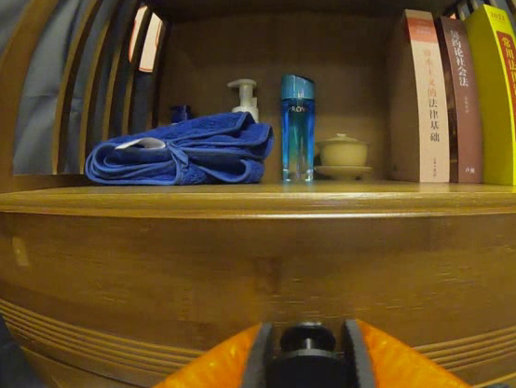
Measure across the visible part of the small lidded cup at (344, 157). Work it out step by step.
Actual size: about 7.6 cm
Edges: (317, 157), (367, 157)
Apparent size = 367 - 317 = 50 px
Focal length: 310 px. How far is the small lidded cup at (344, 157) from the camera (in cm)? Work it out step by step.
Depth = focal length * actual size / apparent size = 310 * 7.6 / 50 = 47.1 cm
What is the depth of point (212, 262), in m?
0.14
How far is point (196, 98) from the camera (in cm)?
50.3
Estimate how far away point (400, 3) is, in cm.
42.8
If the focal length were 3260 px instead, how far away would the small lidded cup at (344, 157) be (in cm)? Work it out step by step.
Depth = focal length * actual size / apparent size = 3260 * 7.6 / 50 = 495.5 cm
